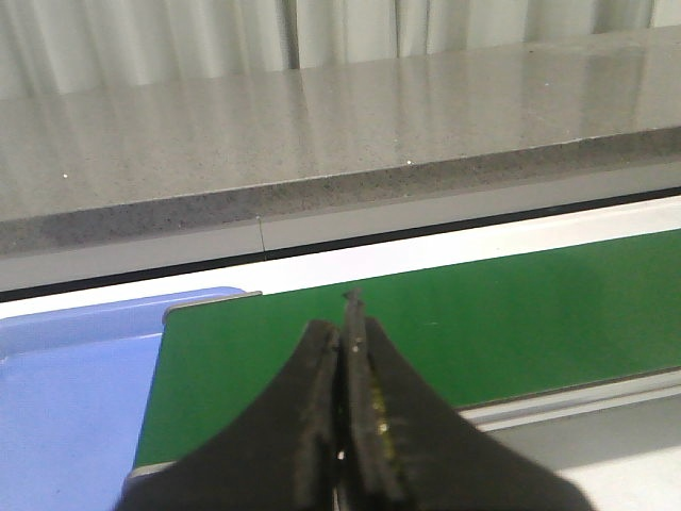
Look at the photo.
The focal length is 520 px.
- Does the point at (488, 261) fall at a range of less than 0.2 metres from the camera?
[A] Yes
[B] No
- B
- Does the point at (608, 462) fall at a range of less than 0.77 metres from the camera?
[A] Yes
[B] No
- A
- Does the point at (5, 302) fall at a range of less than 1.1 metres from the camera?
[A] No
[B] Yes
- B
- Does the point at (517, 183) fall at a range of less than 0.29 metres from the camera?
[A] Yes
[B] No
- B
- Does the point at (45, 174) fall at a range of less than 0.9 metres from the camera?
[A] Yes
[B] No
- A
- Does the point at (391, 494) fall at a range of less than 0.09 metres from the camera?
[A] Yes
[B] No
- A
